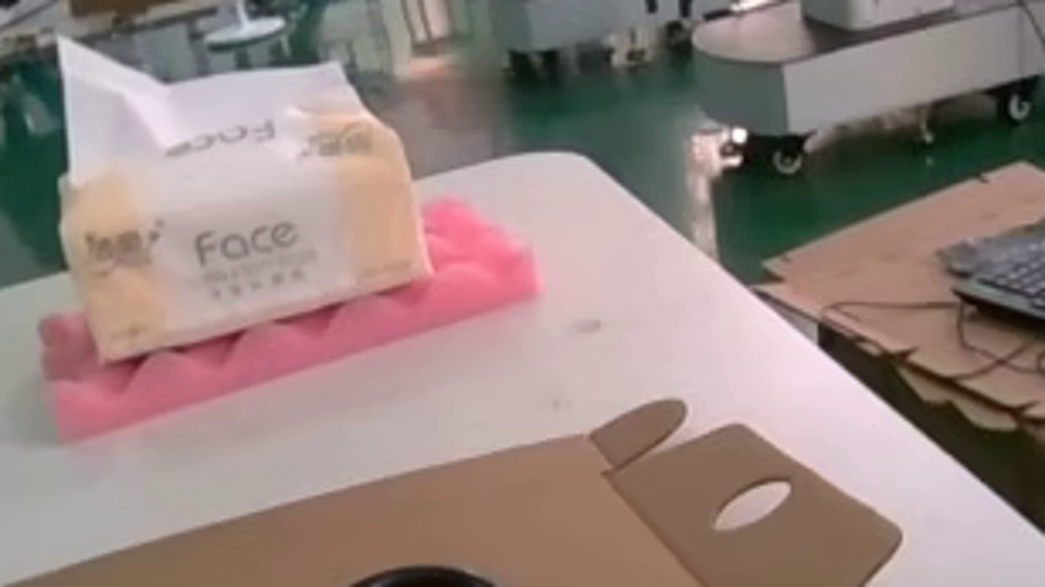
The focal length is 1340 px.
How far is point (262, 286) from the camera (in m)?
0.60
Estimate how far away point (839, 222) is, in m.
2.39
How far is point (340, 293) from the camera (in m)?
0.61
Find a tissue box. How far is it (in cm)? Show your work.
Pixel: (232, 201)
Opposite edges: (62, 208), (392, 130)
Apparent size = sqrt((392 - 62)^2 + (208 - 130)^2) = 339 px
Actual size: about 15.0 cm
Distance = focal length * actual size / apparent size = 1340 * 15.0 / 339 = 59.3 cm
